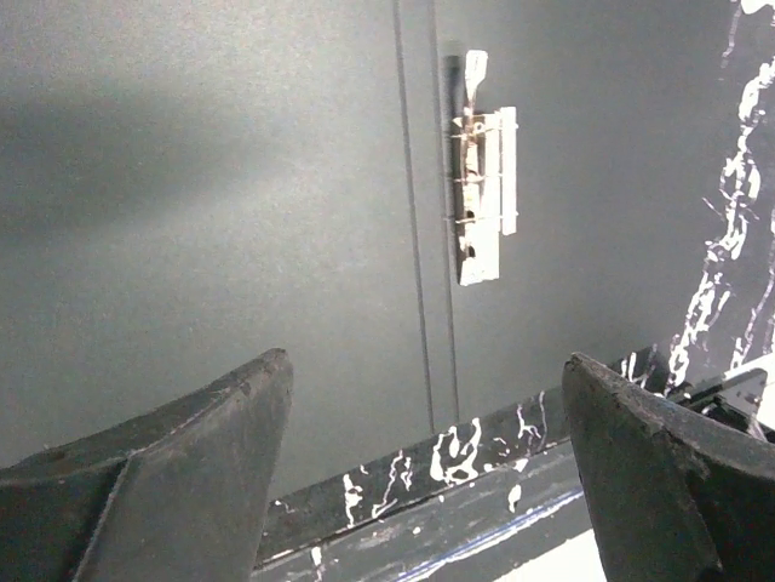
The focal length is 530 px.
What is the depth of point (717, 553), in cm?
6.9
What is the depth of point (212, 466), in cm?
9.7
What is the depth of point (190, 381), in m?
0.264
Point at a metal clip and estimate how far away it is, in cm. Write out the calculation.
Pixel: (483, 133)
Edge pixels: (484, 52), (484, 279)
Span in the image = 279 - 52 = 227 px
Physical span ≈ 13.0 cm
Distance from the camera = focal length * physical span / span in the image = 530 * 13.0 / 227 = 30.4 cm
